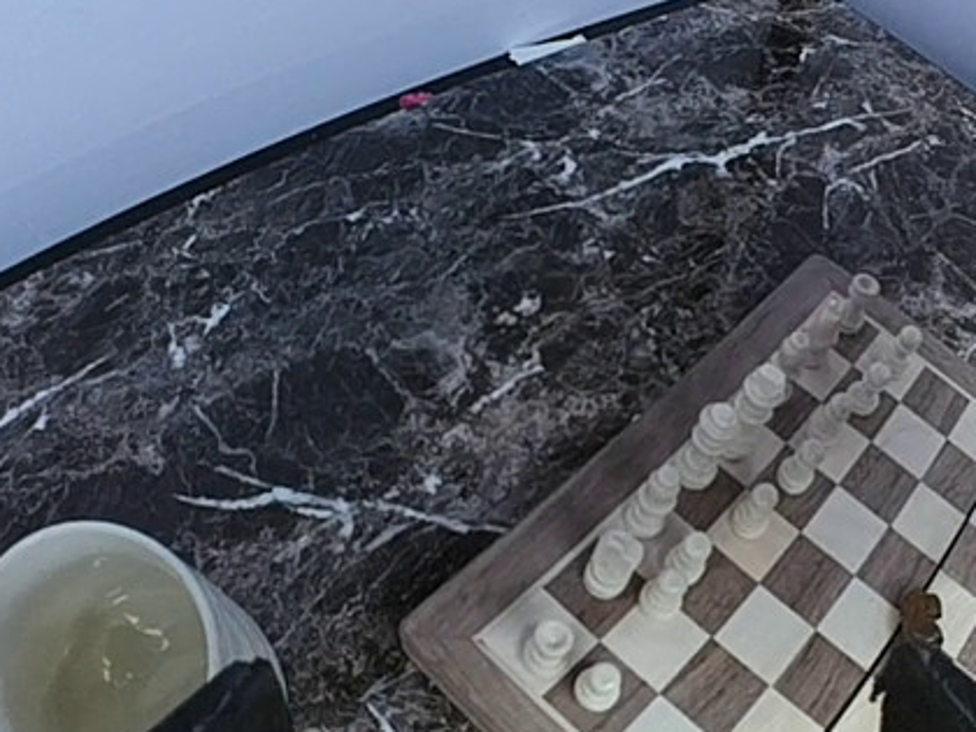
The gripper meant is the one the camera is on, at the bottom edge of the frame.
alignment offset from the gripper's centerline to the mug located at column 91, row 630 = 183 millimeters to the left, 132 millimeters down
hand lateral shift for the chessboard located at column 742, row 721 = 61 millimeters to the right
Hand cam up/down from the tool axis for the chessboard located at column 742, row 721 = down
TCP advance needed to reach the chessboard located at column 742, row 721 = 109 millimeters
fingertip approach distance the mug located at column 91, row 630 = 108 millimeters
